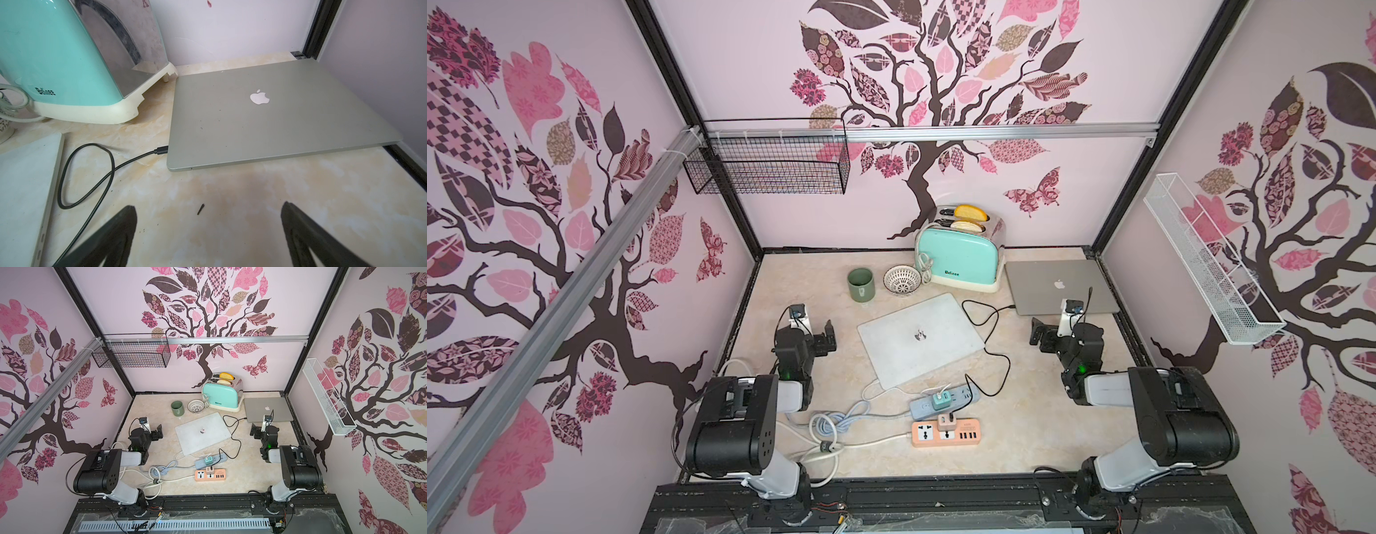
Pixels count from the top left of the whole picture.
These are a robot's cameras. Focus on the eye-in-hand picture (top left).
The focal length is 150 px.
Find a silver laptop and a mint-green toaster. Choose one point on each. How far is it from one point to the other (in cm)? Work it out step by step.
Silver laptop: at (265, 129), depth ≈ 23.5 cm
Mint-green toaster: at (57, 57), depth ≈ 18.7 cm
Difference across the image ≈ 29.1 cm
Depth difference = 23.5 - 18.7 = 4.8 cm
Straight-line distance = √(difference across the image² + depth difference²) = √(29.1² + 4.8²) = 29.5 cm
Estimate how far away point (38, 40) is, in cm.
17.9
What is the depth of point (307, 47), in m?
0.400
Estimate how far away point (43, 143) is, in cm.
24.8
